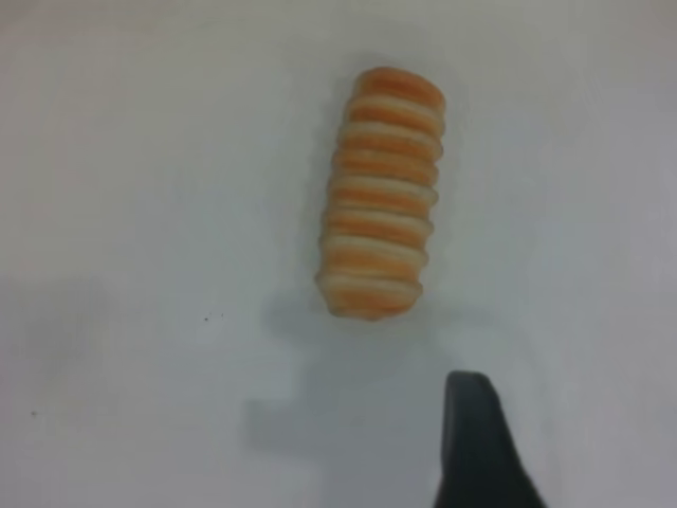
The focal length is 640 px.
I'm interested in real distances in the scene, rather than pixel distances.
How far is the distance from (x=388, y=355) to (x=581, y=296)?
0.128 meters

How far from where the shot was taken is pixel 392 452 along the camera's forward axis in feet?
1.241

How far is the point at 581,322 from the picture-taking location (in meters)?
0.404

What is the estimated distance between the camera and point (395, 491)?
0.376 meters

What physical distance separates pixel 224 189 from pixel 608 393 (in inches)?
10.47

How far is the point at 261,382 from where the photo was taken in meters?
0.372

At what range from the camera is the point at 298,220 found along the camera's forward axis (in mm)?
385

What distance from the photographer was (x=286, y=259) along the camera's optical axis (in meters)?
0.382

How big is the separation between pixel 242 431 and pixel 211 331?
5.9 centimetres

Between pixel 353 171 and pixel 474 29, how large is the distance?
0.139 meters

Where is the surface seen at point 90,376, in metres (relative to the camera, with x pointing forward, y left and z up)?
(0.359, 0.134, -0.065)

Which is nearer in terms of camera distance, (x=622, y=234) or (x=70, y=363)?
(x=70, y=363)

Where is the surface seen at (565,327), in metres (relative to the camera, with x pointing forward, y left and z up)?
(0.402, -0.144, -0.042)

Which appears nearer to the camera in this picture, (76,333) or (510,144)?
(76,333)

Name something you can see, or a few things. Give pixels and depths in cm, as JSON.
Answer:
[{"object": "bread", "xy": [382, 192], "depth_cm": 35.2}]

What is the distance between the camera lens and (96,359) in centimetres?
36.1

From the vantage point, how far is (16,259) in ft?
1.182
